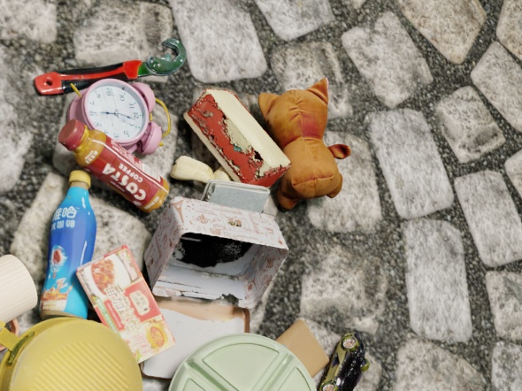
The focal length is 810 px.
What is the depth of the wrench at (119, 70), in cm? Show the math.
Edge pixels: (38, 93), (185, 52)
Actual span across the line of sight: about 23.6 cm
Apparent span = sqrt((185 - 38)^2 + (93 - 52)^2) = 153 px
Distance = focal length * actual span / apparent span = 810 * 23.6 / 153 = 124.9 cm
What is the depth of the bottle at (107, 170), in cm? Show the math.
Edge pixels: (61, 128), (164, 201)
Actual span across the line of sight: about 18.1 cm
Apparent span = sqrt((164 - 61)^2 + (201 - 128)^2) = 126 px
Distance = focal length * actual span / apparent span = 810 * 18.1 / 126 = 116.4 cm
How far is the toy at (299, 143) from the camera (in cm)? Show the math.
Edge pixels: (293, 89), (318, 197)
Actual span across the line of sight: about 18.2 cm
Apparent span = sqrt((318 - 293)^2 + (197 - 89)^2) = 111 px
Distance = focal length * actual span / apparent span = 810 * 18.2 / 111 = 132.8 cm
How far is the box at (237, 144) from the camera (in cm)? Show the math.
Edge pixels: (199, 97), (273, 184)
Actual span across the line of sight: about 17.7 cm
Apparent span = sqrt((273 - 199)^2 + (184 - 97)^2) = 114 px
Distance = focal length * actual span / apparent span = 810 * 17.7 / 114 = 125.8 cm
